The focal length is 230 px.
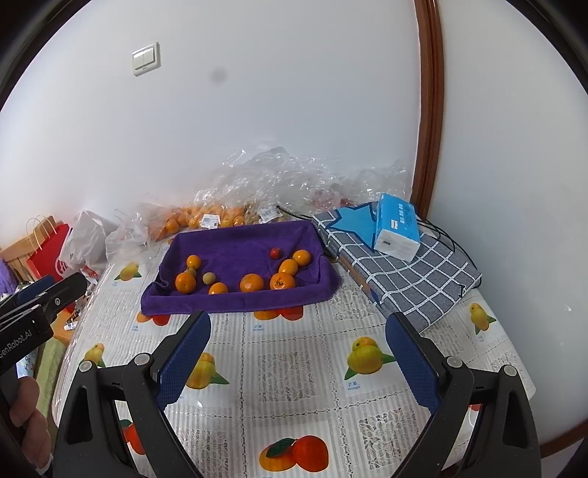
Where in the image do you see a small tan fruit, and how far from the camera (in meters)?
[208, 277], 0.404 meters

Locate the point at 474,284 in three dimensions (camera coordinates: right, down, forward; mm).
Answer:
(341, 66, 336)

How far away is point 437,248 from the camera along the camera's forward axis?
1.397ft

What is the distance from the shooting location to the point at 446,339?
29.0cm

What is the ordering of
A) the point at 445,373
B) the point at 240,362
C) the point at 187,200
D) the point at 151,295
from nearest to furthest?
the point at 445,373, the point at 240,362, the point at 151,295, the point at 187,200

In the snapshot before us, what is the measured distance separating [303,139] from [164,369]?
0.611 metres

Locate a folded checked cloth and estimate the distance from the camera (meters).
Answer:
(404, 272), 0.398 meters

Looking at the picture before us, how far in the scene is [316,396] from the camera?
24.9 centimetres

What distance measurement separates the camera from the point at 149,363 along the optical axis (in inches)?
2.54

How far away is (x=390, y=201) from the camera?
1.554 feet

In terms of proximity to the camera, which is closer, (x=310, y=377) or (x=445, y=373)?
(x=445, y=373)

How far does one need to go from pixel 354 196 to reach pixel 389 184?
12.9cm

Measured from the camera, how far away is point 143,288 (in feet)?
1.323

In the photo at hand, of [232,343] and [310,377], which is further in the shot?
[232,343]

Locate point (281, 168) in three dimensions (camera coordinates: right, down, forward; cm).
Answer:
(-4.4, -21.8, 57.9)

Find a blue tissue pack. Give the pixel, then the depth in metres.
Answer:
(397, 228), 0.404 metres

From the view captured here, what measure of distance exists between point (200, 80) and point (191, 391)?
26.47 inches

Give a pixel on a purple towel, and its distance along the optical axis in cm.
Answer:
(239, 244), 50.3 cm

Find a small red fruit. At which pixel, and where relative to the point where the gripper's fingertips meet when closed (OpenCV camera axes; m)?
[275, 252], offset (-0.046, -0.032, 0.323)

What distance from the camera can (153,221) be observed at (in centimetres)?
48.8

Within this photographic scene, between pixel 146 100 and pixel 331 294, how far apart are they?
690 mm

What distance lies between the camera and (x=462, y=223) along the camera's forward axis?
52.1 centimetres
